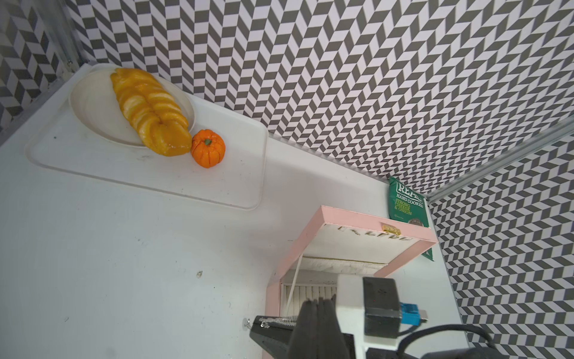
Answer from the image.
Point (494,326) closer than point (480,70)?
no
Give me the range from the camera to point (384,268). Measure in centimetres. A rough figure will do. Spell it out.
forty-three centimetres
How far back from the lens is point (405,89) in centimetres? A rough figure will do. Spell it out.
fifty-one centimetres
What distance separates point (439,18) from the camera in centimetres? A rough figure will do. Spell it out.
thirty-nine centimetres
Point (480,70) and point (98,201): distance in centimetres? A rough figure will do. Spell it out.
eighty-three centimetres
